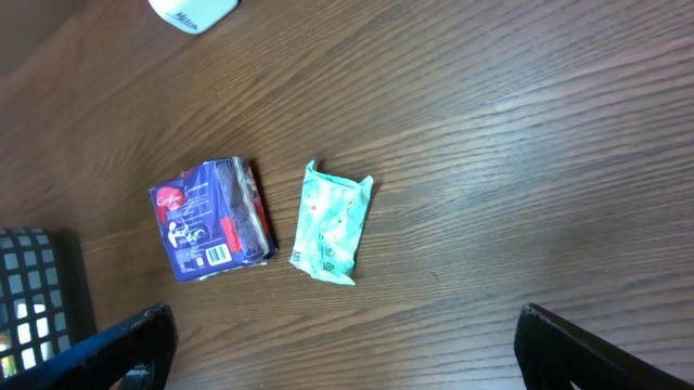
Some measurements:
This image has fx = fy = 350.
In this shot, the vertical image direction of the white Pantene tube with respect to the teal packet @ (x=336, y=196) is up.
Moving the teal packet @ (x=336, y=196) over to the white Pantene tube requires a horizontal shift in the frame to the left.
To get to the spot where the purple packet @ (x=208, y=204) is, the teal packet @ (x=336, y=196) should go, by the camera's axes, 14 centimetres to the left, 1 centimetre down and 3 centimetres forward.
